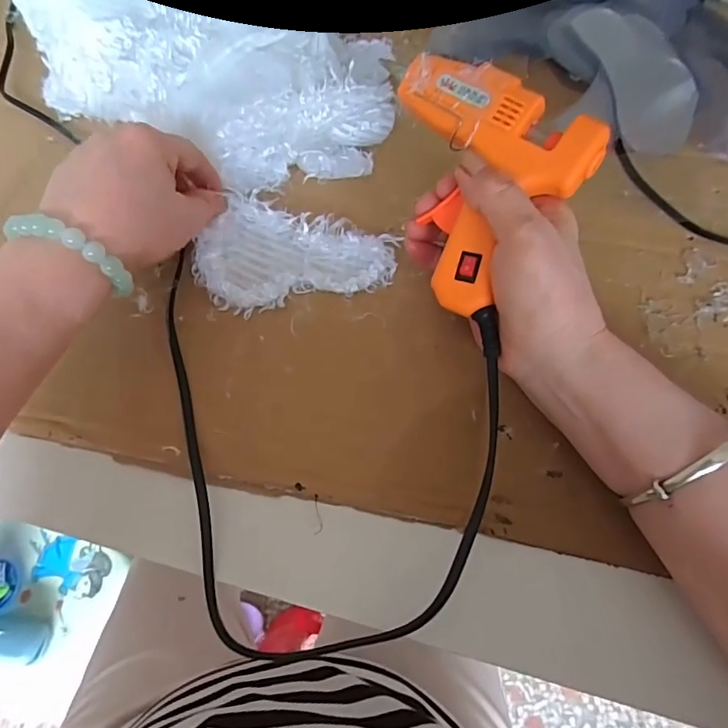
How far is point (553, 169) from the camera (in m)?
0.25
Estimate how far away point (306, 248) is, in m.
0.31
